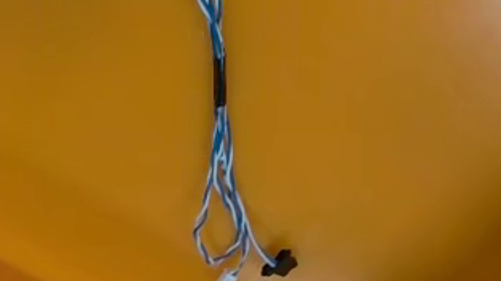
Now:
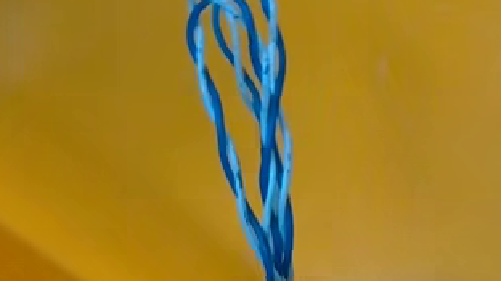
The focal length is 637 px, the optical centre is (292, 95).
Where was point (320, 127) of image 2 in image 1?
[156, 89]
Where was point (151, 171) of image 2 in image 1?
[16, 134]
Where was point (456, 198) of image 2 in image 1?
[268, 139]
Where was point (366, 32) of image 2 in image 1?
[188, 13]
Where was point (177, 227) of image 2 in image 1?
[42, 180]
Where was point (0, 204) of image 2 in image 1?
out of view
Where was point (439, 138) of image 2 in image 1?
[251, 93]
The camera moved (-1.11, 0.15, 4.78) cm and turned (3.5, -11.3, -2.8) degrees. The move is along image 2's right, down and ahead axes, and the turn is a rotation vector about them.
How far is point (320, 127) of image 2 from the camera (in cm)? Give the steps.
Same point in image 1: (156, 89)
Lens distortion: small
Without the rotation = (156, 89) rotated by (-3.5, 11.3, 2.8) degrees = (283, 124)
Parallax in x = 283 - 320 = -37 px
Pixels from centre = 283 - 292 = -9 px
Depth = (focal length · move right - pixels from centre · move ahead) / parallax = (637 · (-1.11) - (-9) · 4.78) / (-37) = (-707.07 - (-43.02)) / (-37) = -664.05 / (-37) = 17.9 cm
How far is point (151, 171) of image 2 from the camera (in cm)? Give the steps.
Same point in image 1: (16, 134)
Lens distortion: small
Without the rotation = (16, 134) rotated by (-3.5, 11.3, 2.8) degrees = (152, 160)
Parallax in y = 160 - 171 = -11 px
Pixels from centre = 160 - 95 = 65 px
Depth = (focal length · move down - pixels from centre · move ahead) / parallax = (637 · 0.15 - 65 · 4.78) / (-11) = (95.55 - 310.7) / (-11) = -215.15 / (-11) = 19.6 cm
